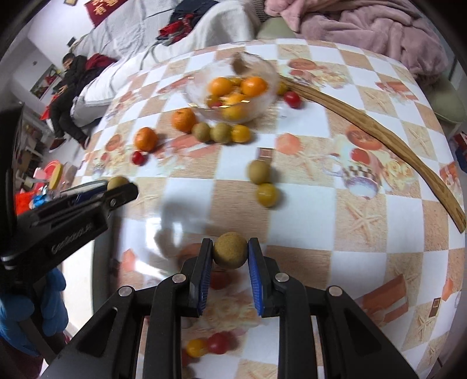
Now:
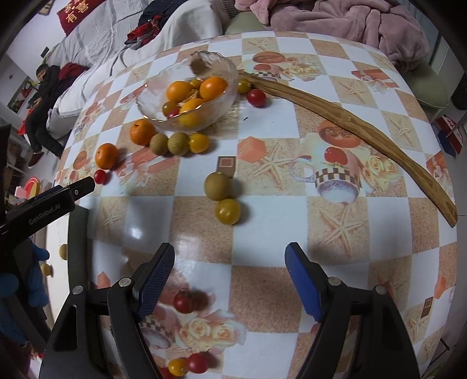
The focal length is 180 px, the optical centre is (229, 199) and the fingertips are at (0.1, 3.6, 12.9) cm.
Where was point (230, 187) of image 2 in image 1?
[269, 174]
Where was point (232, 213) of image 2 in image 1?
[270, 197]
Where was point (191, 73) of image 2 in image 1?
[231, 71]
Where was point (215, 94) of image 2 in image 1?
[257, 92]
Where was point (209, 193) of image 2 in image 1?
[252, 177]
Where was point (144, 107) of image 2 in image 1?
[191, 97]
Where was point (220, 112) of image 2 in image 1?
[261, 109]
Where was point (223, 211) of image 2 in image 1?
[263, 194]
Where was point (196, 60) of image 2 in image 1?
[237, 60]
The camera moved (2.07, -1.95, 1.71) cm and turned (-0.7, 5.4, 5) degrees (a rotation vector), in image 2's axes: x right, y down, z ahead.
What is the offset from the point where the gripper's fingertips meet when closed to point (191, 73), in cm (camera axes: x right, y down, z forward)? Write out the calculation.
Same point in image 1: (231, 71)
Lens distortion: too large to triangulate
Estimated depth ≈ 21.7 cm
Right of the camera ≈ -5.7 cm
Down from the camera ≈ -18.8 cm
From the fingertips = (right, down, depth) - fingertips = (-5.7, -18.8, 21.7) - (0.1, 3.6, 12.9) = (-5.8, -22.4, 8.8) cm
Between the fingers? no
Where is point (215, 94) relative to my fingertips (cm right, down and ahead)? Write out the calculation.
Same point in image 1: (257, 92)
Lens distortion: too large to triangulate
Estimated depth ≈ 18.2 cm
Right of the camera ≈ -1.5 cm
Down from the camera ≈ -12.1 cm
From the fingertips = (right, down, depth) - fingertips = (-1.5, -12.1, 18.2) - (0.1, 3.6, 12.9) = (-1.6, -15.7, 5.3) cm
Between the fingers? no
